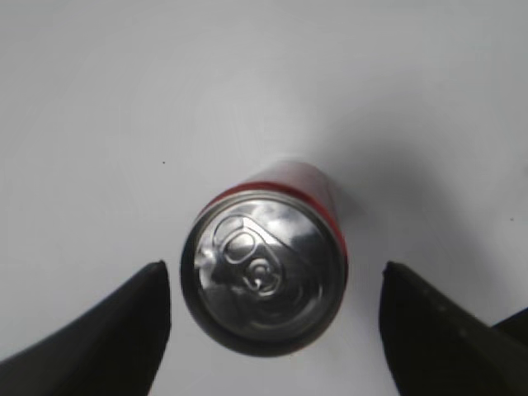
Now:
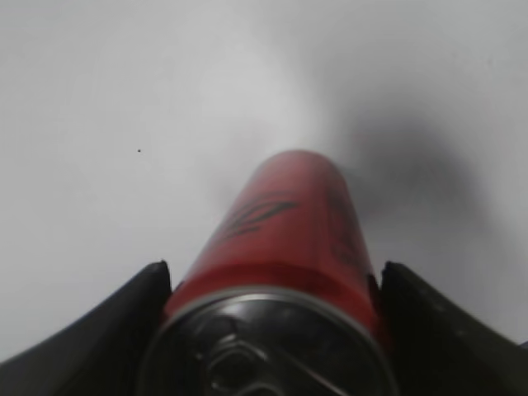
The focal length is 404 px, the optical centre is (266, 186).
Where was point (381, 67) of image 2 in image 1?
[351, 100]
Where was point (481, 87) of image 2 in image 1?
[426, 114]
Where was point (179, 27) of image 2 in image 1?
[201, 72]
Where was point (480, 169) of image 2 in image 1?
[431, 177]
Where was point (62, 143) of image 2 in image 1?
[105, 159]
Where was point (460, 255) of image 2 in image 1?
[422, 248]
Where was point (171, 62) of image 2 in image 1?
[194, 97]
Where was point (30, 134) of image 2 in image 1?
[81, 152]
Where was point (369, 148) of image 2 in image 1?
[345, 161]
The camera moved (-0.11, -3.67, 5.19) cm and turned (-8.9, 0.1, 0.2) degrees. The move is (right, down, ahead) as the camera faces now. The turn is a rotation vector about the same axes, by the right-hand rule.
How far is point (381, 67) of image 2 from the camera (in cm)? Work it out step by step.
In image 1: (351, 100)
Lens distortion: small
With the camera's turn undone = (351, 100) rotated by (8.9, -0.1, -0.2) degrees = (354, 31)
Disparity in y = 31 - 67 = -36 px
Pixels from centre = 31 - 186 = -155 px
Depth = (focal length * move down - pixels from centre * move ahead) / disparity = (404 * (-3.67) - (-155) * 5.19) / (-36) = (-1482.68 - (-804.45)) / (-36) = -678.23 / (-36) = 18.8 cm
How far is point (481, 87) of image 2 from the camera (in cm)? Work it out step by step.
In image 1: (426, 114)
Lens distortion: small
With the camera's turn undone = (426, 114) rotated by (8.9, -0.1, -0.2) degrees = (431, 46)
Disparity in x = 431 - 481 = -50 px
Pixels from centre = 431 - 266 = 165 px
Depth = (focal length * move right - pixels from centre * move ahead) / disparity = (404 * (-0.11) - 165 * 5.19) / (-50) = (-44.44 - 856.35) / (-50) = -900.79 / (-50) = 18.0 cm
